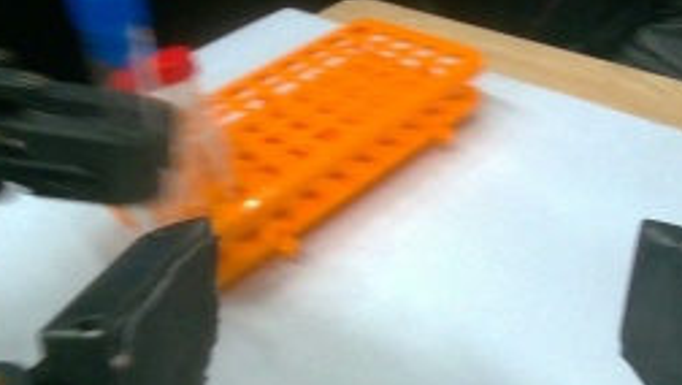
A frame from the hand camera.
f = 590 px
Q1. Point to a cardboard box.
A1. I can't find the cardboard box in this picture.

Q2. What's the range from the camera to the orange rack seen at (358, 104)? Reply in plain English.
A2. I'd say 14.4 inches.

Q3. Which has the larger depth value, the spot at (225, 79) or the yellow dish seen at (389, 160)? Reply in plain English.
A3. I'd need a view that shows the yellow dish, and this one doesn't.

